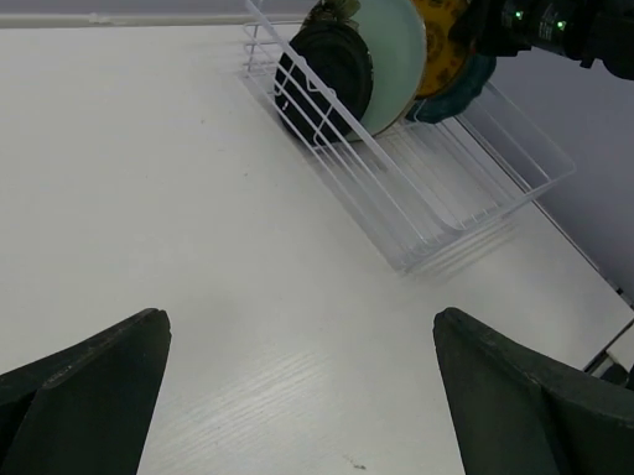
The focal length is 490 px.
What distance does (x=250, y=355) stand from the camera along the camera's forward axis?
444mm

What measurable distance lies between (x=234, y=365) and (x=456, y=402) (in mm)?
333

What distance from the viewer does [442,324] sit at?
0.144 metres

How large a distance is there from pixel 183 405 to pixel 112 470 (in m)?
0.306

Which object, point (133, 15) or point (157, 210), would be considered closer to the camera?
point (157, 210)

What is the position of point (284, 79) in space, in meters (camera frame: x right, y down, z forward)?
(-0.043, -0.205, 0.642)

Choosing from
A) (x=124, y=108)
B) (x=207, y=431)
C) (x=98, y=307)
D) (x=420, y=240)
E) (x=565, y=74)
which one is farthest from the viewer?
(x=565, y=74)

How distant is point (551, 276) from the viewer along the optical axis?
68.6cm

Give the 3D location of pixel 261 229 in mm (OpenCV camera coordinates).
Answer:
(-61, -8, 540)

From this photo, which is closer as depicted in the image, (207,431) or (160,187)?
(207,431)

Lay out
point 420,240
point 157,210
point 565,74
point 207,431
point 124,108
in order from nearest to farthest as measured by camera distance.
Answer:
1. point 207,431
2. point 157,210
3. point 124,108
4. point 420,240
5. point 565,74

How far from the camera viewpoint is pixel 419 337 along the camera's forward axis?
1.740 feet

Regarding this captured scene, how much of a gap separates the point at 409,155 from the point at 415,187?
73 mm

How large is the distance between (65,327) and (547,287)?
597mm

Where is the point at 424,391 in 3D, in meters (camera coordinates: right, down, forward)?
(0.110, 0.159, 0.490)

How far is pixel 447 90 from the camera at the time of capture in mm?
623

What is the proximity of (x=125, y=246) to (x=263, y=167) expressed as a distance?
203mm

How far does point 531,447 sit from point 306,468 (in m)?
0.360

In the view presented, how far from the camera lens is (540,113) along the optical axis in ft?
2.629

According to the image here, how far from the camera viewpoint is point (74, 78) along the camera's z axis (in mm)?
574

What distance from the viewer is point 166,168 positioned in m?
0.540

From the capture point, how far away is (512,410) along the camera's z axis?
90 mm

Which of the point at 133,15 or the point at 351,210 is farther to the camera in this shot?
the point at 133,15
